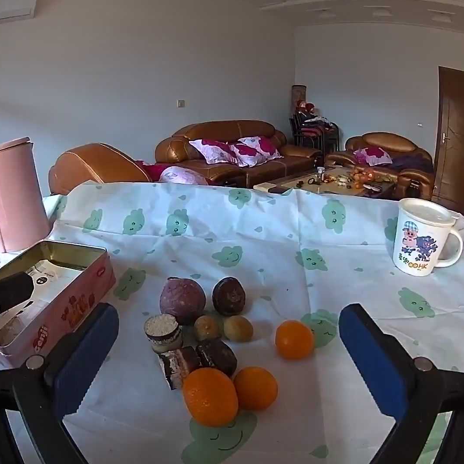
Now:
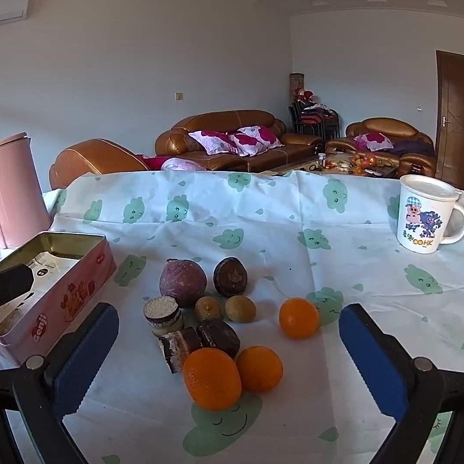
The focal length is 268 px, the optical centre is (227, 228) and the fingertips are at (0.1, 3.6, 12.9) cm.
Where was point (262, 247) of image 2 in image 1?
[260, 265]
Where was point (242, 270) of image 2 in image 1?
[240, 290]
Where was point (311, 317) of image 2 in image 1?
[306, 339]
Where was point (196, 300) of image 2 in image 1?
[195, 319]
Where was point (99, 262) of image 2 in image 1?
[100, 275]
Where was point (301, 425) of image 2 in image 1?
[294, 442]
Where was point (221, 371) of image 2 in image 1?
[219, 390]
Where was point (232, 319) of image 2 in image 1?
[230, 338]
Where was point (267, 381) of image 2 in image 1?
[263, 400]
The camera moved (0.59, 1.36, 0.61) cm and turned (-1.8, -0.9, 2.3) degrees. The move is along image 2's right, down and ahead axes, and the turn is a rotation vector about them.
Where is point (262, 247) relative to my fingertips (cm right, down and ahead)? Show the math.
In image 1: (260, 265)
Lens distortion: small
Corrected for the turn = (260, 265) rotated by (1.8, 0.9, -2.3) degrees = (265, 255)
Parallax in y = 255 − 247 = 8 px, too small to triangulate
Depth ≈ 37.2 cm
Right of the camera = (x − centre x) × depth ÷ focal length = (262 − 227) × 37.2 ÷ 268 = 4.9 cm
Down from the camera = (y − centre y) × depth ÷ focal length = (247 − 228) × 37.2 ÷ 268 = 2.6 cm
Offset = (right, down, depth) − fingertips = (4.9, 2.6, 37.2) − (0.1, 3.6, 12.9) = (4.8, -1.0, 24.3) cm
Between the fingers? no
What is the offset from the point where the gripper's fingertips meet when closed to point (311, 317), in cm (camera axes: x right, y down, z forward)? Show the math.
In image 1: (306, 339)
Lens distortion: too large to triangulate
Depth ≈ 21.3 cm
Right of the camera ≈ 7.2 cm
Down from the camera ≈ 7.6 cm
Offset = (right, down, depth) − fingertips = (7.2, 7.6, 21.3) − (0.1, 3.6, 12.9) = (7.1, 4.0, 8.4) cm
Between the fingers? no
